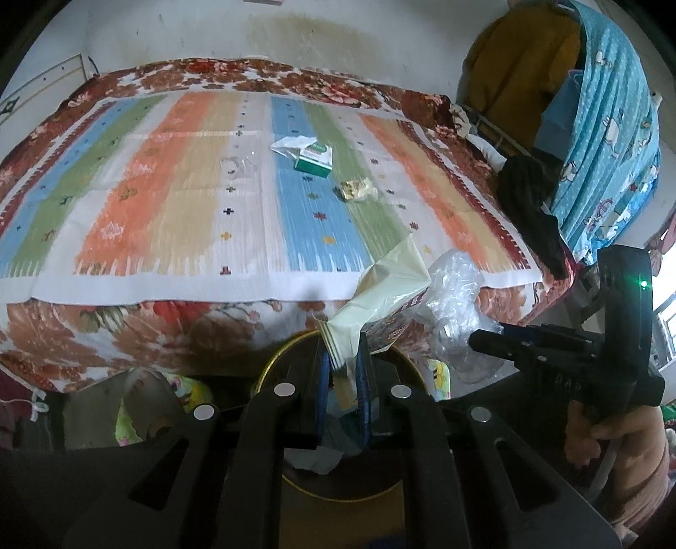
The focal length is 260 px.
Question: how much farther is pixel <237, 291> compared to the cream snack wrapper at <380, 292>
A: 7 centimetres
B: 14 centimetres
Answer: B

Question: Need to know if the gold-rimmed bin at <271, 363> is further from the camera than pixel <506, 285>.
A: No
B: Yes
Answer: A

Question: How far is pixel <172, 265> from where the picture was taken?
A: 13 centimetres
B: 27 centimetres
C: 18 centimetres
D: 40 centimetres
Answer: B

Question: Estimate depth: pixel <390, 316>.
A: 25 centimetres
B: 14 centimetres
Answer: B

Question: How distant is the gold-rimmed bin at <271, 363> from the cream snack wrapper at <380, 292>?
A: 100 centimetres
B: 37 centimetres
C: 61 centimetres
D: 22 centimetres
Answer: D

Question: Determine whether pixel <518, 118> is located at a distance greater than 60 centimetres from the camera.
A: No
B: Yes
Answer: B

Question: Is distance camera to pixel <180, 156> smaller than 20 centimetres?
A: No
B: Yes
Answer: A

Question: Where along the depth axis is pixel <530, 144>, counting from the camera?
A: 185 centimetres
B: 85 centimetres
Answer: B

